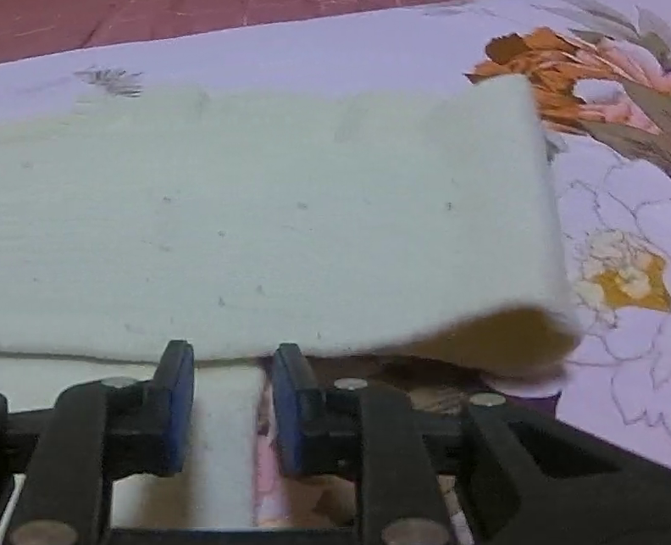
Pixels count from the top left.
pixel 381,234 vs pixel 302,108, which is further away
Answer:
Pixel 302,108
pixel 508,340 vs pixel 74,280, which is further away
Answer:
Pixel 74,280
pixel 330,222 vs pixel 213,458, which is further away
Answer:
Pixel 330,222
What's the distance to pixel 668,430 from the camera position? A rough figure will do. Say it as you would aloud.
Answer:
One hundred sixty-three millimetres
